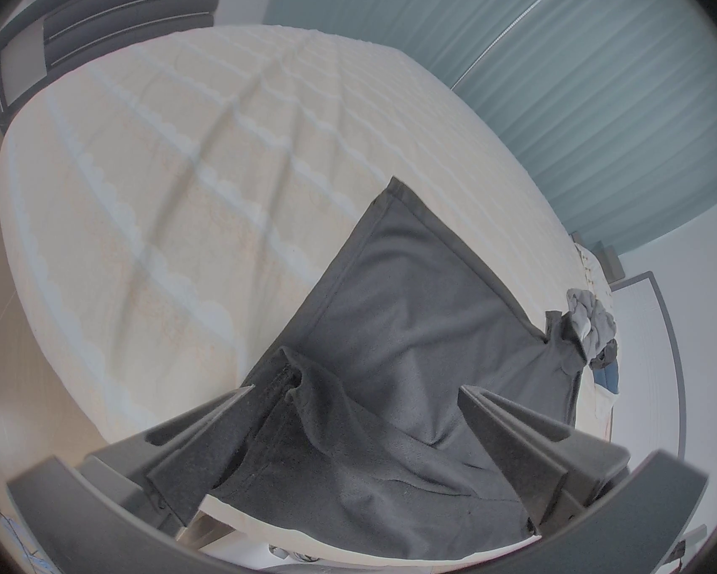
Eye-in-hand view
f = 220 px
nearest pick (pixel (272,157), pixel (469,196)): pixel (272,157)
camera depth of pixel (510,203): 18.1 inches
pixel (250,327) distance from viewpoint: 5.0 inches
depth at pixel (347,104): 10.5 inches
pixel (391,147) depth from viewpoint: 10.8 inches
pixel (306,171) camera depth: 7.5 inches
